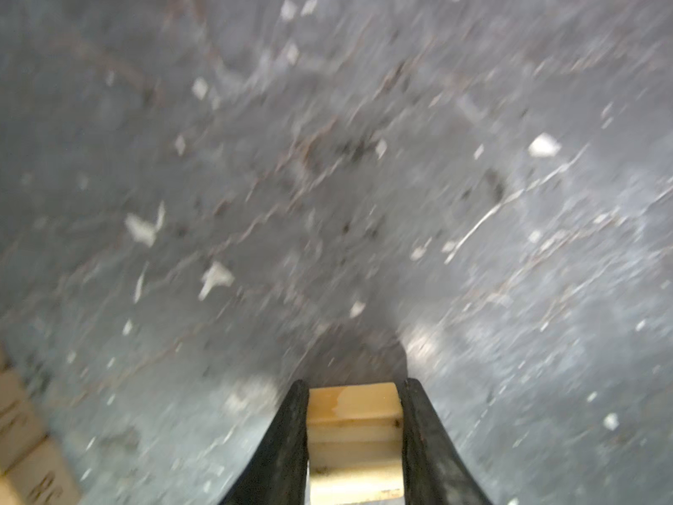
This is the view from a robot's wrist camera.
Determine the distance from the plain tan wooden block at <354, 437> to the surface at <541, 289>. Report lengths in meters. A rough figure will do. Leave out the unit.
0.08
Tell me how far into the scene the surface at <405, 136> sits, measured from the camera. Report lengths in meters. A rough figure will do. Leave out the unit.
0.08
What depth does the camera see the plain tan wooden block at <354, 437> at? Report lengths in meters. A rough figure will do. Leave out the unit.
0.08
